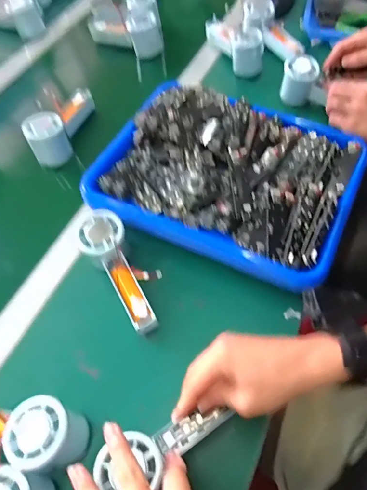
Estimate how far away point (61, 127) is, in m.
0.57
